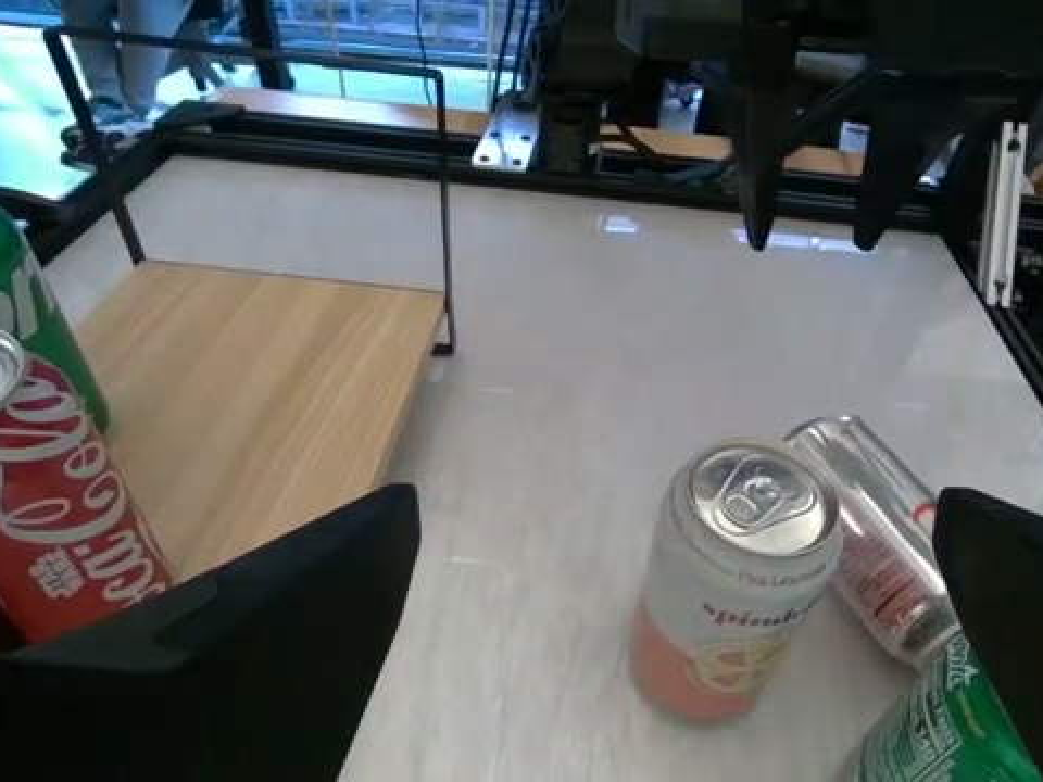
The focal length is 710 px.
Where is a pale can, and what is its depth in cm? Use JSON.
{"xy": [748, 539], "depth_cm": 23.0}
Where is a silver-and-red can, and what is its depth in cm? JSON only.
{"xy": [9, 507], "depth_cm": 18.5}
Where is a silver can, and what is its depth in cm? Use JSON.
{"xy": [889, 583], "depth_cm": 30.4}
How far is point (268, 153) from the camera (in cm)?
62.9
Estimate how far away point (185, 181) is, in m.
0.595
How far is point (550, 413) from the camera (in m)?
0.432
